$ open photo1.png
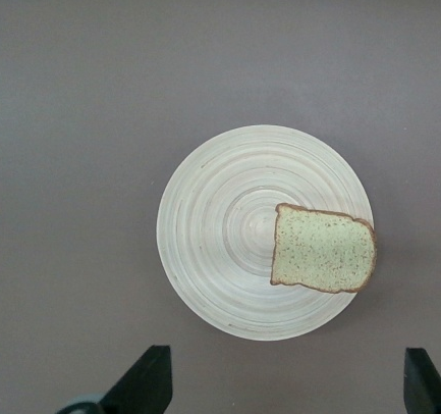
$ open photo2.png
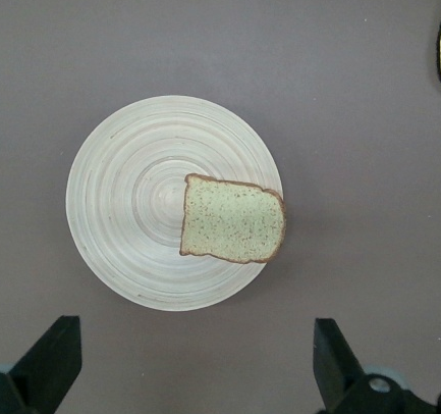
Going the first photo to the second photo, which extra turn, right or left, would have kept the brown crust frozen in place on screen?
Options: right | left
left
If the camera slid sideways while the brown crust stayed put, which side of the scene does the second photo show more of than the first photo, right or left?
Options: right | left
right
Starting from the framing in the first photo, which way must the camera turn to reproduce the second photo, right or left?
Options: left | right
right
